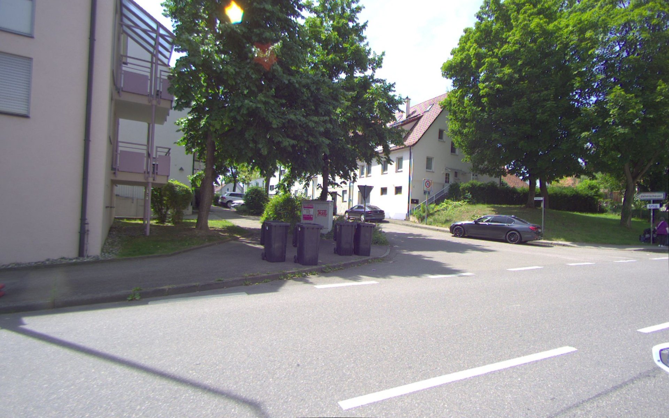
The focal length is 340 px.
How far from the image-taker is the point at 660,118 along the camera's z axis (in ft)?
59.5

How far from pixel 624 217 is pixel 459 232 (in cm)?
1856

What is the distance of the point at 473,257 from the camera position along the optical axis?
38.8 feet

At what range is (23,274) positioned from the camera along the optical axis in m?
6.36

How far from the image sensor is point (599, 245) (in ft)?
60.2

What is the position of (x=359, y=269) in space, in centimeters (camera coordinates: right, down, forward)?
(56, 140, 856)

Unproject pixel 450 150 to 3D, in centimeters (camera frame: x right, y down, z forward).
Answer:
(1084, -563, 3275)

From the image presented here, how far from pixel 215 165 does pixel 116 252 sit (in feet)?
24.2

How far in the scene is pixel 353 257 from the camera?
394 inches

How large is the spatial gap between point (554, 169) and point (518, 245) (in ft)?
35.3

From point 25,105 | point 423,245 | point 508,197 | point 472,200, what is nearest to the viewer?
point 25,105

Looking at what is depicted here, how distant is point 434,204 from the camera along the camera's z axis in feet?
93.6

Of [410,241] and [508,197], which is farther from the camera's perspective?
[508,197]

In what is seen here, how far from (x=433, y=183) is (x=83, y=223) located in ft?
91.1

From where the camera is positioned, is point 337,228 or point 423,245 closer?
point 337,228

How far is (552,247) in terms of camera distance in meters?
16.0

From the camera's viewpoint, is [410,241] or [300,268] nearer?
[300,268]

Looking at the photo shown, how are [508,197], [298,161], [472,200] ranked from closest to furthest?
[298,161]
[472,200]
[508,197]

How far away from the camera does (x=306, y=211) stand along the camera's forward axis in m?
15.9

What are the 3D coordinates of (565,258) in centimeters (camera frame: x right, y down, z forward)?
(797, 158, 1198)

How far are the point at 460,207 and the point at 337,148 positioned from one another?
50.4 feet

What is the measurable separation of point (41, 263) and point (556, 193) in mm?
38075

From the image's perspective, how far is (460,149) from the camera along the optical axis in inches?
1101
